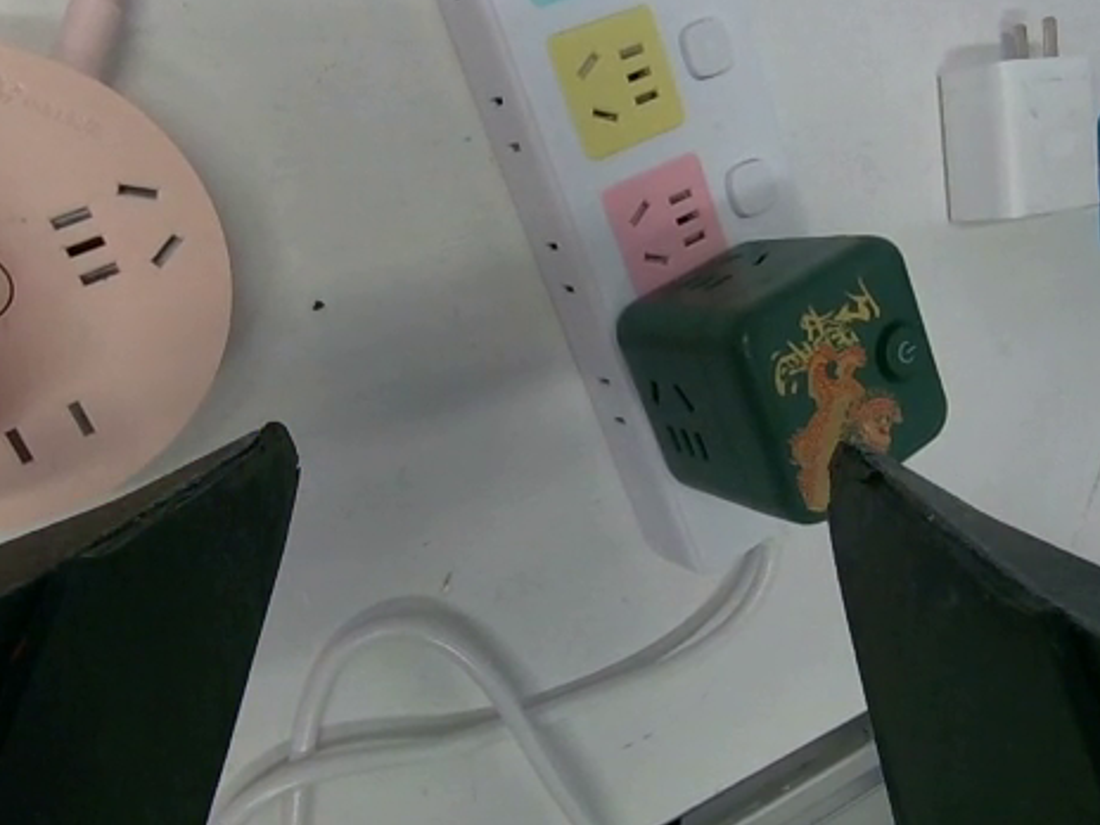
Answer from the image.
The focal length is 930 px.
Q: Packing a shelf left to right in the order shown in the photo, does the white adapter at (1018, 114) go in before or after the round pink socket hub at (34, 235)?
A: after
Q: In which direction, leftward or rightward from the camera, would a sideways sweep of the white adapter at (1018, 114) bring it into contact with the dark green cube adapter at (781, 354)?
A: leftward
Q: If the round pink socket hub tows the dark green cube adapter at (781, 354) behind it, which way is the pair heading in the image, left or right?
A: left
